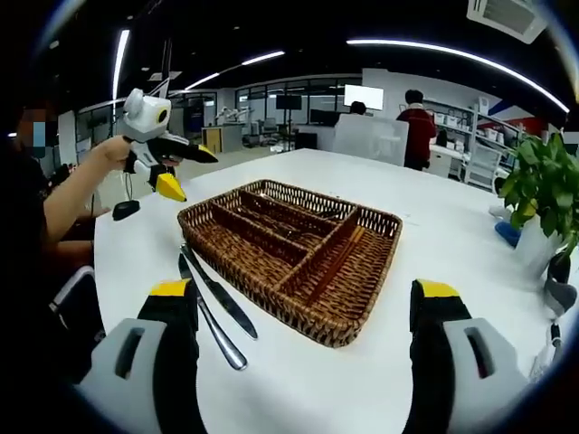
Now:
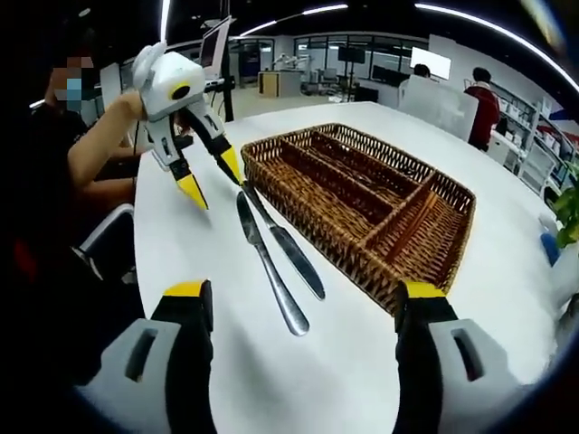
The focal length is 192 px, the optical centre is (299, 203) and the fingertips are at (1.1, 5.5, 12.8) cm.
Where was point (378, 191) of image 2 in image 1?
[301, 237]
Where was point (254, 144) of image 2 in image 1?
[189, 209]
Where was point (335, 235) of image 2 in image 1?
[253, 284]
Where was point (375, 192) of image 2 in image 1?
[294, 240]
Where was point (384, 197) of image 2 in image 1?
[305, 243]
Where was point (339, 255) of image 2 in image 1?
[263, 300]
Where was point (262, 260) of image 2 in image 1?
[201, 310]
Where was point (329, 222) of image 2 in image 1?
[248, 274]
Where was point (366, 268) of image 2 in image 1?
[284, 307]
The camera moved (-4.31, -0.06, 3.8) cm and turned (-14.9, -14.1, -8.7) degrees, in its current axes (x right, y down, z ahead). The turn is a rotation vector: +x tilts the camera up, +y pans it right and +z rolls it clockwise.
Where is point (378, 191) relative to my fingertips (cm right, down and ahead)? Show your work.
In image 1: (301, 237)
Lens distortion: too large to triangulate
Estimated depth ≈ 29.6 cm
Right of the camera ≈ 13.0 cm
Down from the camera ≈ -1.9 cm
From the fingertips = (right, down, depth) - fingertips = (13.0, -1.9, 29.6) - (1.1, 5.5, 12.8) = (11.9, -7.4, 16.8) cm
If I closed now, would that point be between the fingertips? no
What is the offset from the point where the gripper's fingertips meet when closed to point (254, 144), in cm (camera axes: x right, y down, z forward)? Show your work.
In image 1: (189, 209)
Lens distortion: too large to triangulate
Estimated depth ≈ 32.3 cm
Right of the camera ≈ -7.9 cm
Down from the camera ≈ -10.4 cm
From the fingertips = (right, down, depth) - fingertips = (-7.9, -10.4, 32.3) - (1.1, 5.5, 12.8) = (-9.0, -15.9, 19.5) cm
If I closed now, would that point be between the fingertips? no
